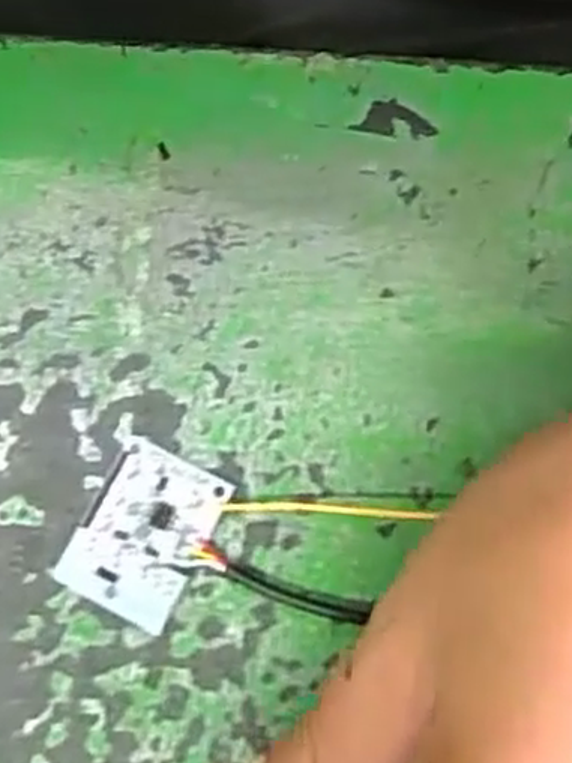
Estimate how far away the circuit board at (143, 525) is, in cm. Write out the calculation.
Edges: (190, 463), (105, 612)
Real span ≈ 3.5 cm
Apparent span = √((190 − 105)² + (612 − 463)²) = 172 px
Focal length ≈ 1040 px
Depth = focal length × real span / apparent span = 1040 × 3.5 / 172 = 21.2 cm
